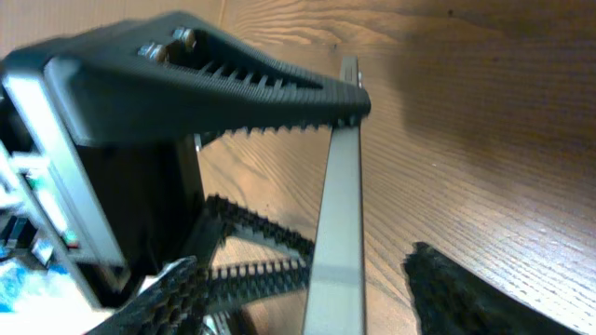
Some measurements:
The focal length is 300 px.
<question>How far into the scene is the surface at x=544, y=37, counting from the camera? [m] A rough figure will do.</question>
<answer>About 0.16 m.</answer>
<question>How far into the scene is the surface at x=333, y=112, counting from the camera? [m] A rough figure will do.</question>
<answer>About 0.09 m.</answer>
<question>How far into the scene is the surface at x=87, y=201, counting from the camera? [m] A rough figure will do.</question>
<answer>About 0.08 m.</answer>
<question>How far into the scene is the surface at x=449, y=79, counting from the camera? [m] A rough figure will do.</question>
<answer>About 0.20 m.</answer>
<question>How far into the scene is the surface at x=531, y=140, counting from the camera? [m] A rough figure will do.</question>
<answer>About 0.16 m.</answer>
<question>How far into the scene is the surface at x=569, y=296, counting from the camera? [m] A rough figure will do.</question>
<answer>About 0.14 m.</answer>
